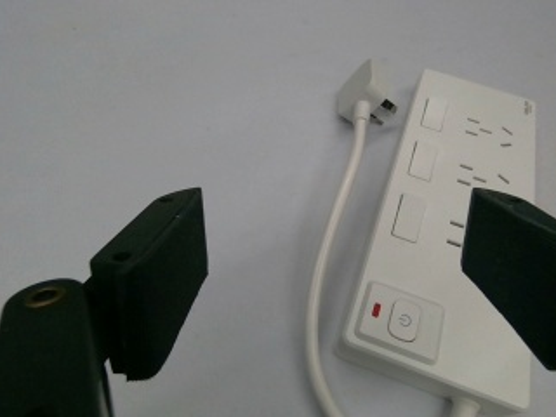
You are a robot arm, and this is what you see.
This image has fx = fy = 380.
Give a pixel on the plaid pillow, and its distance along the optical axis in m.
This photo doesn't show any plaid pillow.
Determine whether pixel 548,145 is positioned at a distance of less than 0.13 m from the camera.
nope
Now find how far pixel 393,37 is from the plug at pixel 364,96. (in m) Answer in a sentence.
In the real scene, the plug at pixel 364,96 and pixel 393,37 are separated by 0.121 m, point to point.
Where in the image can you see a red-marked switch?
403,324
